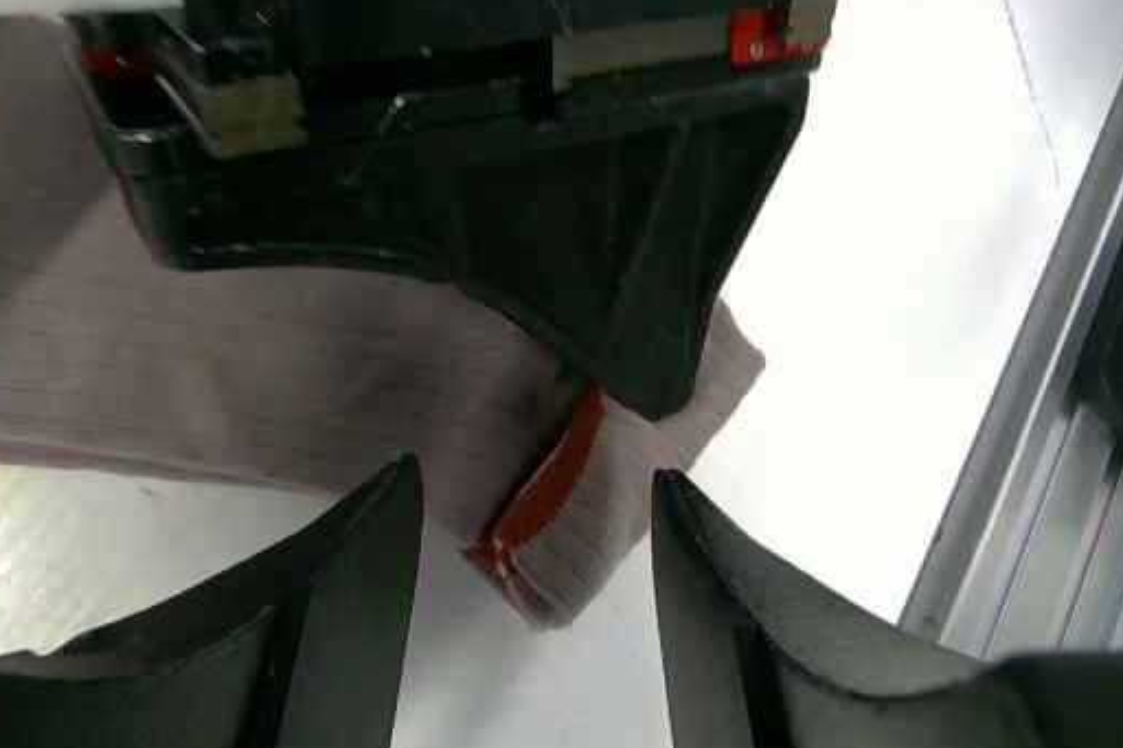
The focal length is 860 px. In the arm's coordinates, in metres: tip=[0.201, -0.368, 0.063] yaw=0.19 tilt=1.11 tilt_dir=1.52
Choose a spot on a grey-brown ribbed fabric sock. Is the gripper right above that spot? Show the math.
Grey-brown ribbed fabric sock: at (33, 343)
Where the gripper would land: (465, 493)
Offset right in the picture ≈ -0.085 m
Offset up in the picture ≈ 0.026 m
Picture right, in the arm's axes = (cos(yaw), sin(yaw)) = (cos(0.19), sin(0.19)) = (0.982, 0.189)
Picture up, in the arm's axes = (-sin(yaw), cos(yaw)) = (-0.189, 0.982)
Move = offset right · picture right + offset up · picture up = -0.085 · (0.982, 0.189) + 0.026 · (-0.189, 0.982) = (-0.088, 0.009) m
Goal = tip + move = (0.201, -0.368) + (-0.088, 0.009) = (0.113, -0.359) m
Length of the move = √((-0.088)² + 0.009²) = 0.088 m
Lined up (within 0.02 m)? 0.088 ≥ 0.02, so no
